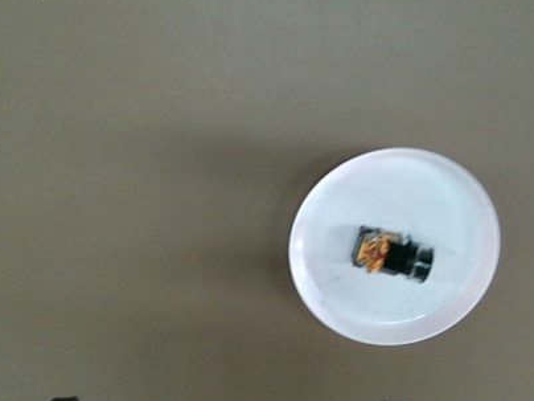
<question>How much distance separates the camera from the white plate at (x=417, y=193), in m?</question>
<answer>Around 0.454 m.</answer>
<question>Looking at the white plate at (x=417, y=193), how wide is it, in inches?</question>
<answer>That'd be about 7.3 in.</answer>
